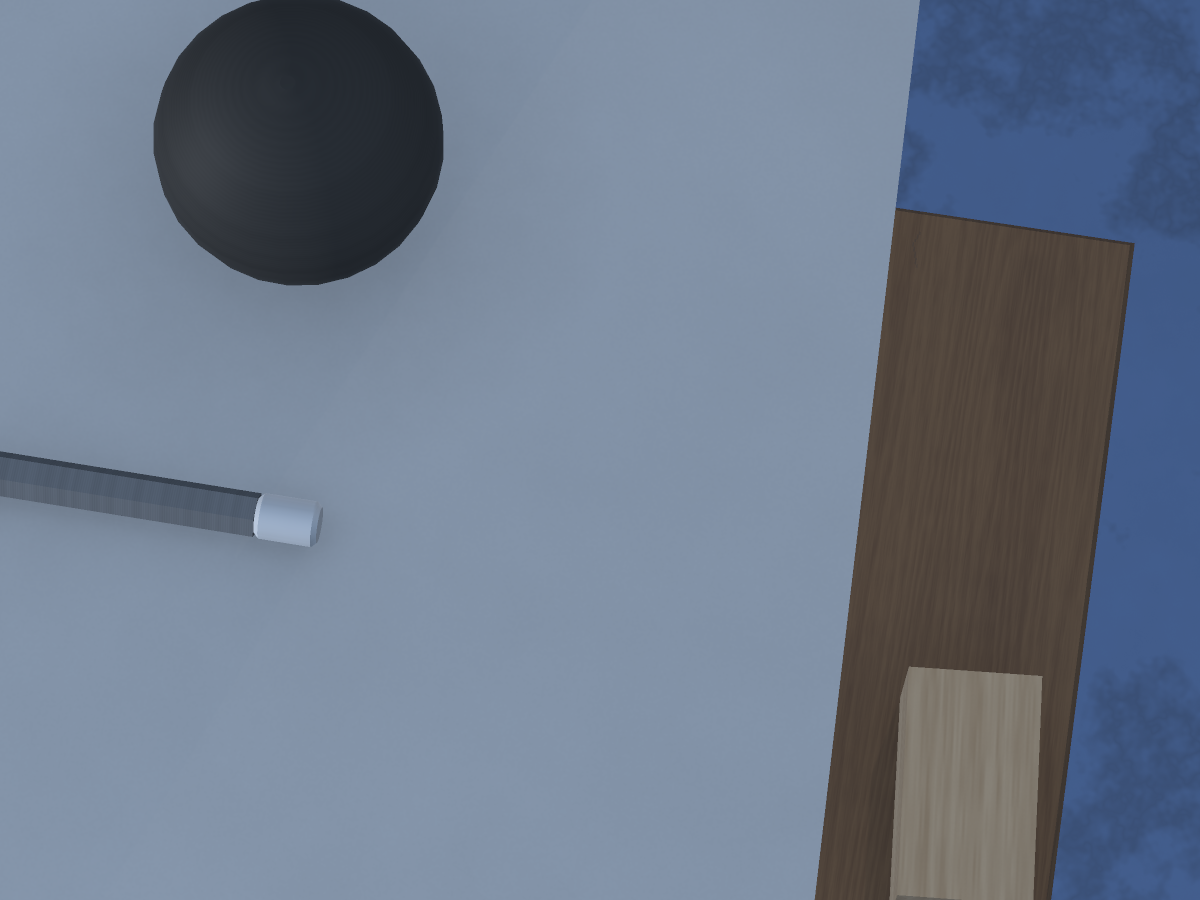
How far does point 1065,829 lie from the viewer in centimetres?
236.4

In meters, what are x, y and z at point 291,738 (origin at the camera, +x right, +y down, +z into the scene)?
(-0.060, 0.056, 0.756)

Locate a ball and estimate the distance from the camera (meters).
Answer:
(298, 140), 0.736 meters

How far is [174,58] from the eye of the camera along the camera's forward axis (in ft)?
2.626

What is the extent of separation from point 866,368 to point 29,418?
167 millimetres

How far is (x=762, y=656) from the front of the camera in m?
0.761

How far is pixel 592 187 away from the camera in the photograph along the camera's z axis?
0.791 m

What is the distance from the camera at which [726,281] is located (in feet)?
2.575

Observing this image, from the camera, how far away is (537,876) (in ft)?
2.452

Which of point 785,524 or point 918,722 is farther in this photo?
point 918,722

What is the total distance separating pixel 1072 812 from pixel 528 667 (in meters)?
1.644

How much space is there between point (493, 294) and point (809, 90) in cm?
7.8

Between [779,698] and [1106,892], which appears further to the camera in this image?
[1106,892]

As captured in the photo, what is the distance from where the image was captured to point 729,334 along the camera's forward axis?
0.781m

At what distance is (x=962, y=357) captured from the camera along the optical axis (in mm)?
1539

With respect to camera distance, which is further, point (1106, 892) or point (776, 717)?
point (1106, 892)

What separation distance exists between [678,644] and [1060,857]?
64.24 inches

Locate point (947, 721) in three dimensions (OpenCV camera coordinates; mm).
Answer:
(129, 101, 1445)
